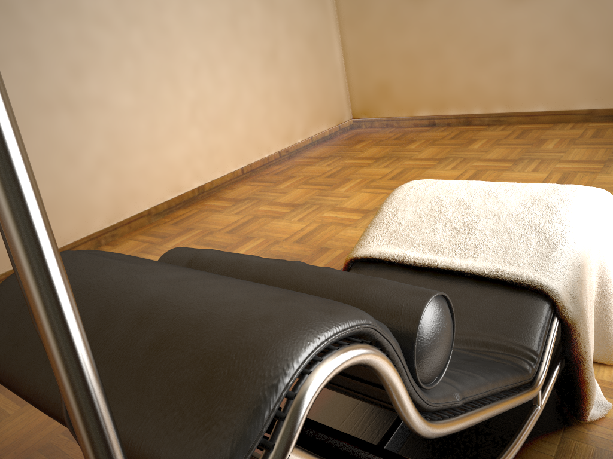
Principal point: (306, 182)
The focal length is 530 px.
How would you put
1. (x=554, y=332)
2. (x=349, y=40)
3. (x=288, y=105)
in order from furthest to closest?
1. (x=349, y=40)
2. (x=288, y=105)
3. (x=554, y=332)

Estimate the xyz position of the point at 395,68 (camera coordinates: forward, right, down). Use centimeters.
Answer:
(495, 84, -107)

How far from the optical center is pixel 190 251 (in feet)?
3.29

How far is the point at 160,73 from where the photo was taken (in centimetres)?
357

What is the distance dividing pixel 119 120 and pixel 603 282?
2825 millimetres

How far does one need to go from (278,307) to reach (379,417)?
1091 mm

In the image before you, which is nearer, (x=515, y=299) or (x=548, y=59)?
(x=515, y=299)

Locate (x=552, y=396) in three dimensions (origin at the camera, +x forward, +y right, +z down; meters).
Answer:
(1.44, 0.67, 0.59)

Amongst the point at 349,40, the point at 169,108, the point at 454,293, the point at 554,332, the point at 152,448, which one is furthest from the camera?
the point at 349,40

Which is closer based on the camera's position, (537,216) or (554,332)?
(554,332)

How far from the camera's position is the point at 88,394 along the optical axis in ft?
1.12

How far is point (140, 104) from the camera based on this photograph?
3.45 metres

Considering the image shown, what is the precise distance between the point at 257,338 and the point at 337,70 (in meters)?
4.87

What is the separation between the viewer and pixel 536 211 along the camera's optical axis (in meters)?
1.42

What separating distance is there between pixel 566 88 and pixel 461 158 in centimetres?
115

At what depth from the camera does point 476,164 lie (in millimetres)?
3557

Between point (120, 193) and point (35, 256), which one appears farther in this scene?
point (120, 193)

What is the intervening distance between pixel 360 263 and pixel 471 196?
15.4 inches

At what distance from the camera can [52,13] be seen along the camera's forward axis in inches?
117

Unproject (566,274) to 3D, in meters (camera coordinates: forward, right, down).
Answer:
(1.25, 0.62, 0.22)

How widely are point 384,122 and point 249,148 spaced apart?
1586 mm

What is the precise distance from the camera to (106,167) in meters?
3.27

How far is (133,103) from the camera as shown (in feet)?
11.2
